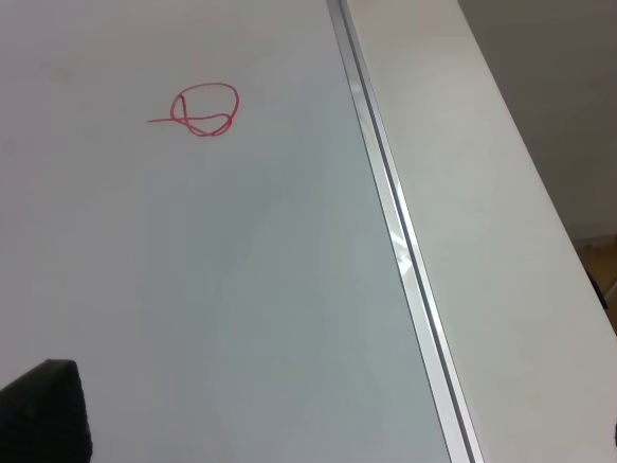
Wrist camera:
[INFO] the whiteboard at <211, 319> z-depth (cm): 39.7
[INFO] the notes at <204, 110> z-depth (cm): 51.0
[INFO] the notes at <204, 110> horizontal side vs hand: left
